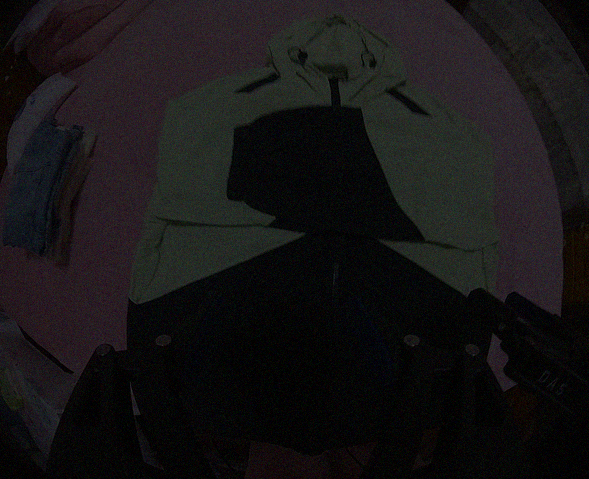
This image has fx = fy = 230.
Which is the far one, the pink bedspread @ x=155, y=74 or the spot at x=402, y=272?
pink bedspread @ x=155, y=74
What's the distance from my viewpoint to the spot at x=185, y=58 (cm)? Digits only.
33.6
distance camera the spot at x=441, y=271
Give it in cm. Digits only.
26.1
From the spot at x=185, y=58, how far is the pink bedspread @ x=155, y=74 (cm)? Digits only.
7.5
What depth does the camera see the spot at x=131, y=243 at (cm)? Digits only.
27.6
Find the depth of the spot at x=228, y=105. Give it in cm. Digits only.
30.1
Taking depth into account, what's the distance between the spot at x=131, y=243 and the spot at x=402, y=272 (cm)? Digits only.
37.8
